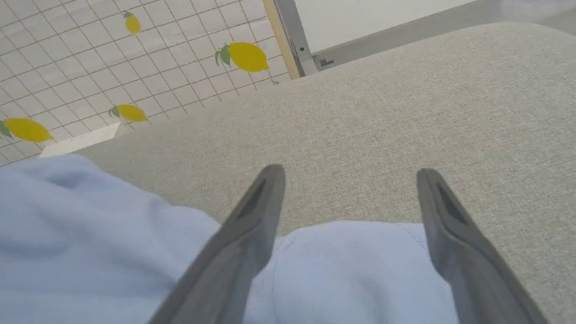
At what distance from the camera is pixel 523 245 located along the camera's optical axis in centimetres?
16.1

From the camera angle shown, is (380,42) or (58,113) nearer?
(58,113)

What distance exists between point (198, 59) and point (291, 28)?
29.1 centimetres

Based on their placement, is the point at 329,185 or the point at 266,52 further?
the point at 266,52

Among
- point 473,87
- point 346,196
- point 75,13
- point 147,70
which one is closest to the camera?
point 346,196

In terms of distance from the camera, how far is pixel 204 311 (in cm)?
6.8

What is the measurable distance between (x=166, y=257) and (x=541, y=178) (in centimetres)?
23.1

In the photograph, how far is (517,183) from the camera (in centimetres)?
18.9

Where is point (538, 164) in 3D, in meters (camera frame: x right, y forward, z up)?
(0.162, 0.194, -0.002)

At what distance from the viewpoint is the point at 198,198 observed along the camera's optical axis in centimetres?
26.2

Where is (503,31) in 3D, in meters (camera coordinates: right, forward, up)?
(0.238, 0.331, 0.144)

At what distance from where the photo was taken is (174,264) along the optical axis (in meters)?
0.20

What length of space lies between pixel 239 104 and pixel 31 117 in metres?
0.79

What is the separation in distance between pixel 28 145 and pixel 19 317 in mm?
930

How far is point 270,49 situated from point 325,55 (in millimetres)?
272

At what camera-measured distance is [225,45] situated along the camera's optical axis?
0.82 meters

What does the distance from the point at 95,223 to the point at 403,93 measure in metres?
0.25

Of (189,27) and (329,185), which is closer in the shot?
(329,185)

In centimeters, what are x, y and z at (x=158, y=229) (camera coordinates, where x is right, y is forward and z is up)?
(-7.7, 21.8, -4.1)

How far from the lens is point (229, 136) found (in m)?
0.32

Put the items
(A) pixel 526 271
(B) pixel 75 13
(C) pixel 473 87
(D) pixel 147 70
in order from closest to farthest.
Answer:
(A) pixel 526 271 < (C) pixel 473 87 < (B) pixel 75 13 < (D) pixel 147 70

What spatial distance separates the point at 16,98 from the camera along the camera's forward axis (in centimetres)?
86.7

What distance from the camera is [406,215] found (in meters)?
0.19
